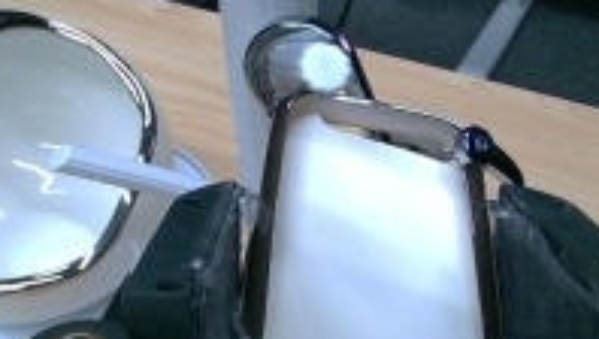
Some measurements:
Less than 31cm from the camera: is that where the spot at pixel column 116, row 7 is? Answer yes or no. No
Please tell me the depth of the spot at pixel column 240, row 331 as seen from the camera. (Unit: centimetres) 9.1cm
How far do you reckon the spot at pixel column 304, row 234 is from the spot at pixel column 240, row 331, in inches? 0.7in
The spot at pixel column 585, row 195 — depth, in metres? 0.364m
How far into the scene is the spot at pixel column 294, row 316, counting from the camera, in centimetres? 9.1cm
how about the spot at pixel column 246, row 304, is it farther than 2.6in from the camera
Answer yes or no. Yes
